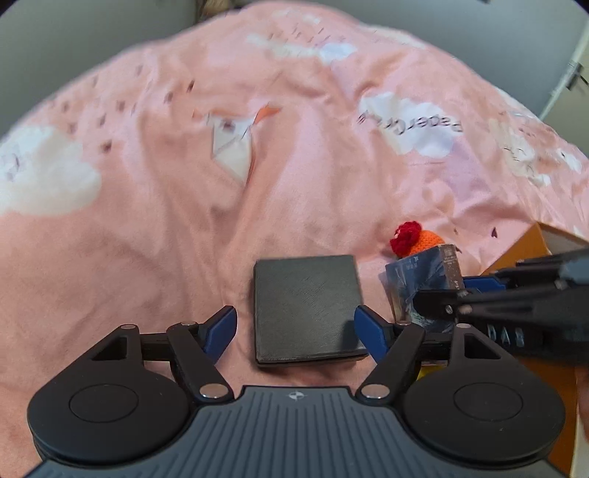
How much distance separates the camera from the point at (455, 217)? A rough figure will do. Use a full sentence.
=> Measured from the camera, the point at (455, 217) is 12 in away.
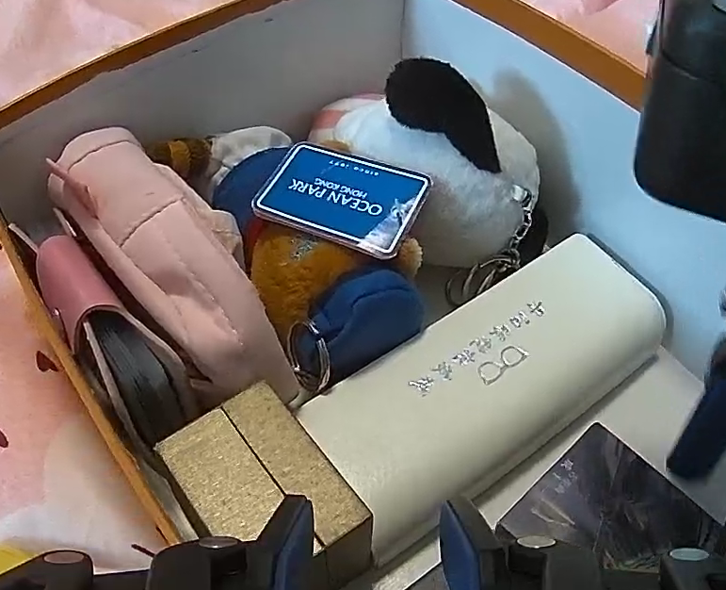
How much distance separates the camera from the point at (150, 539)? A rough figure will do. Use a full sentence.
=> Measured from the camera, the point at (150, 539) is 9 in away.
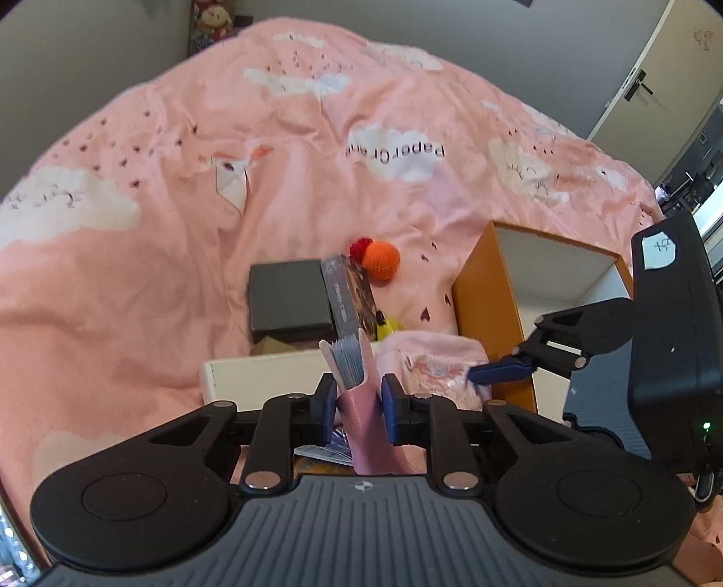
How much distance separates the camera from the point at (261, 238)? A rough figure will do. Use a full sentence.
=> Measured from the camera, the point at (261, 238) is 14 in away.
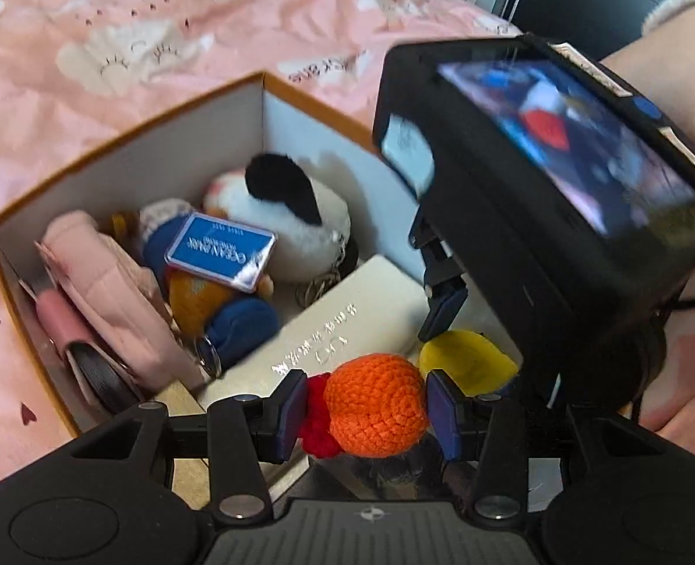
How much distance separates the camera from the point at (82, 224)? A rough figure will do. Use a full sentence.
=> Measured from the camera, the point at (82, 224) is 8 in away.
